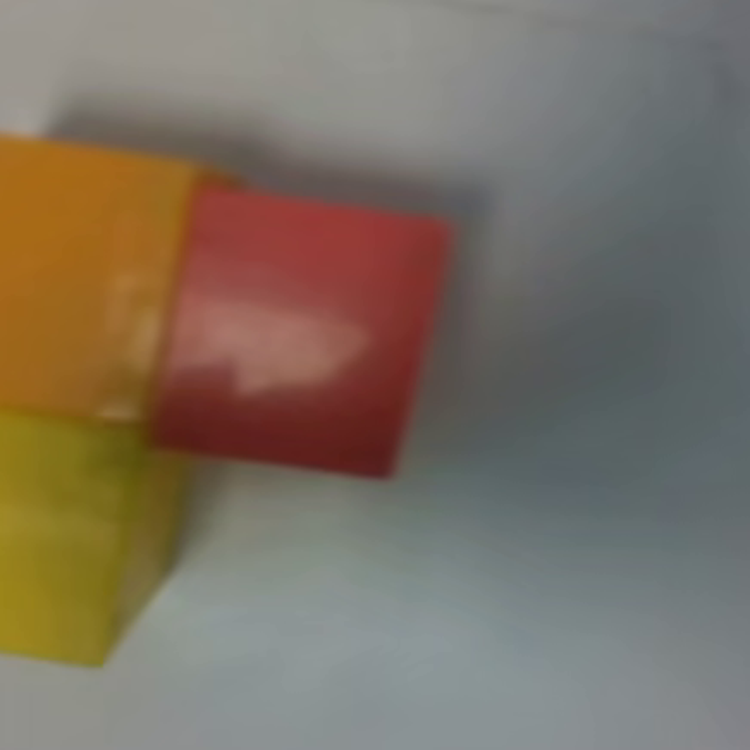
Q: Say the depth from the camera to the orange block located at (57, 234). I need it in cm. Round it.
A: That's 15 cm.
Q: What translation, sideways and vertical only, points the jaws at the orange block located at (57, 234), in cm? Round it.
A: That's 4 cm to the left and 4 cm up.
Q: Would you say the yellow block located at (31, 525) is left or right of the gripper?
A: Left for the yellow block located at (31, 525).
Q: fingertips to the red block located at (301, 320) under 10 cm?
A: Yes.
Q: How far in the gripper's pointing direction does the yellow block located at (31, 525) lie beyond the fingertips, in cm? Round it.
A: Something like 4 cm.
